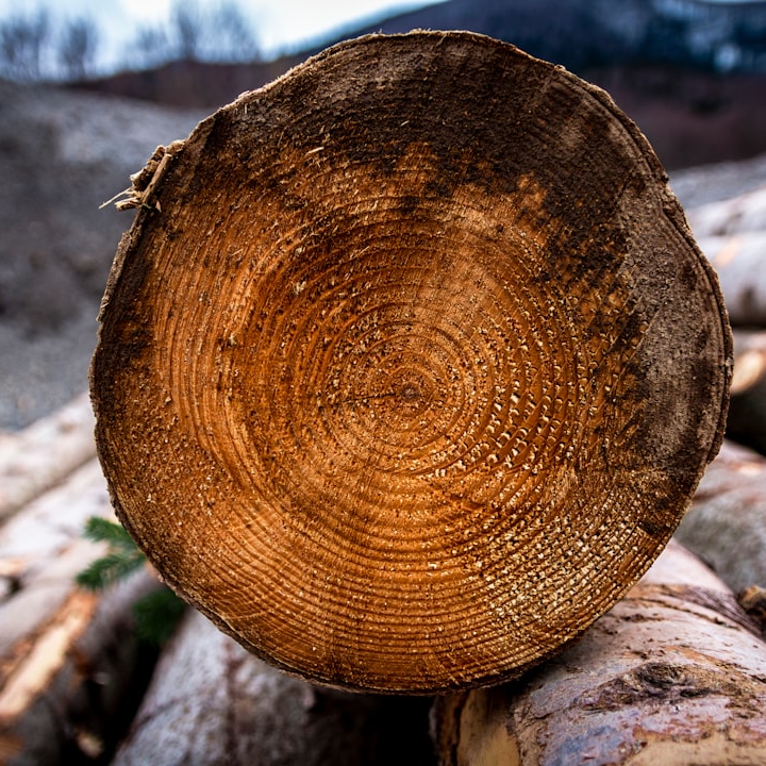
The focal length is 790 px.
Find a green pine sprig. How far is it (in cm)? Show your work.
Location: (120, 567)
Opposite edges: (85, 521), (170, 636)
Apparent size = √((170 − 85)² + (636 − 521)²) = 143 px
Physical size ≈ 10.5 cm
Distance = focal length × physical size ÷ apparent size = 790 × 10.5 ÷ 143 = 58.0 cm
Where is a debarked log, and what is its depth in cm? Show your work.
Location: (409, 363)
Opposite edges: (312, 676), (505, 46)
Apparent size = √((505 − 312)² + (676 − 46)²) = 659 px
Physical size ≈ 28.5 cm
Distance = focal length × physical size ÷ apparent size = 790 × 28.5 ÷ 659 = 34.2 cm
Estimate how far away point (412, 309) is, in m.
0.341
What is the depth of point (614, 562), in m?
0.351
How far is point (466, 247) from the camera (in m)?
0.334
